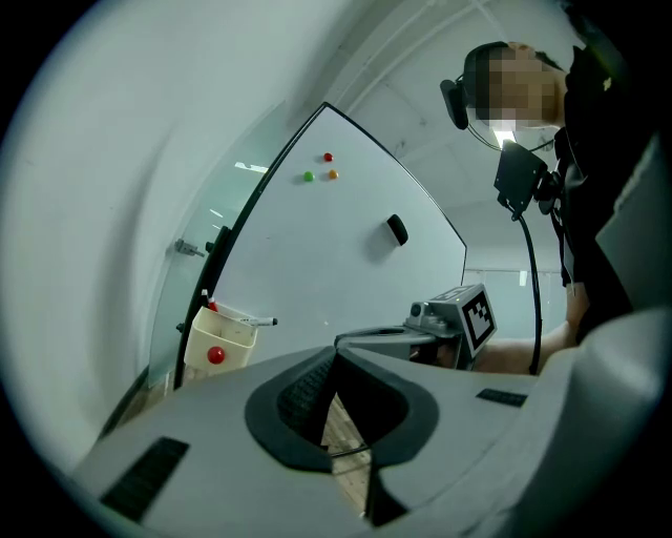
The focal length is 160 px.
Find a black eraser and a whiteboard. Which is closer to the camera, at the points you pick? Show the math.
Black eraser: at (396, 228), depth ~ 52.3 cm
Whiteboard: at (337, 264), depth ~ 45.0 cm
Comparison: 45.0 < 52.3
Closer to the camera: whiteboard
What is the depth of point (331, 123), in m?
0.44
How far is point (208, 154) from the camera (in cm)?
63.3
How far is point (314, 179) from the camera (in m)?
0.41
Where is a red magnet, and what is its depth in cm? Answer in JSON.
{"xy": [214, 355], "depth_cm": 20.7}
